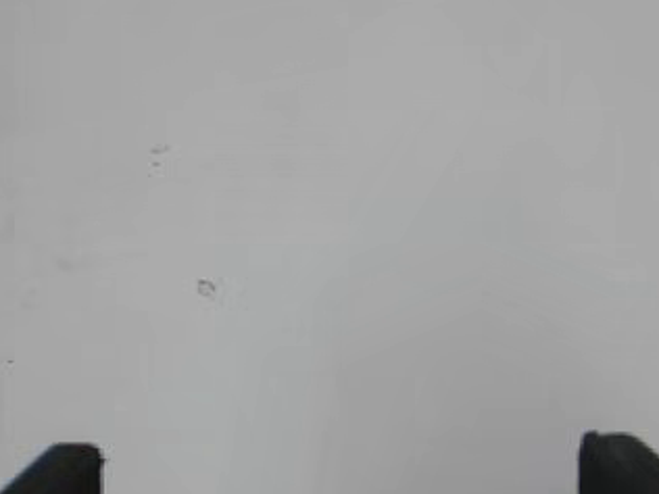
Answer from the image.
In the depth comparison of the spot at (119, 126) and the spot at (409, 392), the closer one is the spot at (409, 392).
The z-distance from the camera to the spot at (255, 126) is 0.474 meters.
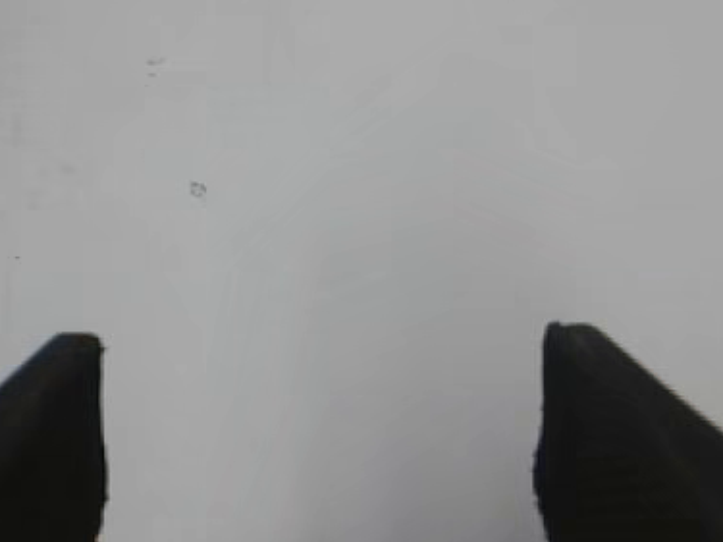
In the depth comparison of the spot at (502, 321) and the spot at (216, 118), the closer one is the spot at (502, 321).
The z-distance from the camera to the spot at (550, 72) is 0.448 meters.
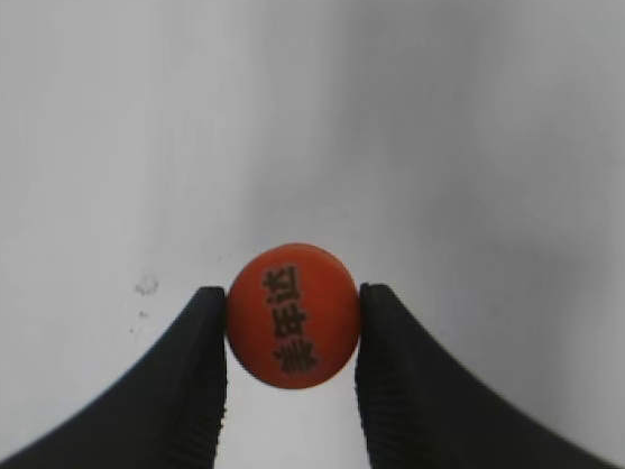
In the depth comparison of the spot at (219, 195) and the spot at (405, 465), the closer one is the spot at (405, 465).
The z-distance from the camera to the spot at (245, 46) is 0.171 meters.
